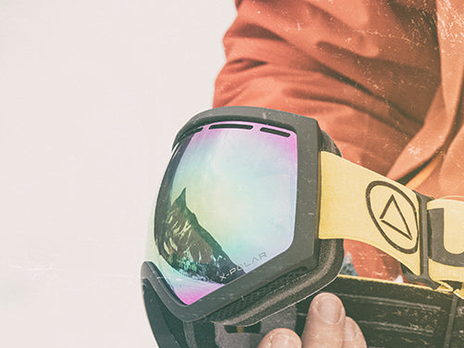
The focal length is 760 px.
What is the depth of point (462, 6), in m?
0.441
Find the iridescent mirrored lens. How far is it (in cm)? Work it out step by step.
Position in the image: (226, 204)
Edge pixels: (178, 297), (268, 125)
Span in pixels = sqrt((268 - 178)**2 + (297 - 125)**2) = 194 px
Actual span ~ 9.9 cm
Distance from the camera = focal length * actual span / span in pixels = 760 * 9.9 / 194 = 38.8 cm
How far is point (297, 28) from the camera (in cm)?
48.5
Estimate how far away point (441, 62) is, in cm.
46.0
